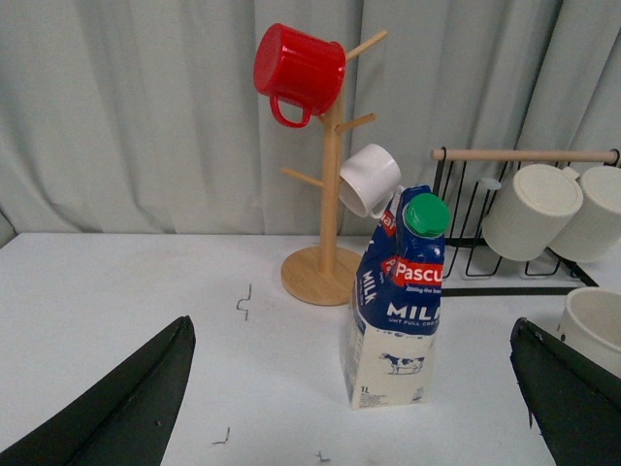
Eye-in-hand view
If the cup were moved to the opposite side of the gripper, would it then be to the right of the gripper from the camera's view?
no
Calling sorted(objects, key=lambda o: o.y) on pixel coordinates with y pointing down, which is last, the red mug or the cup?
the cup
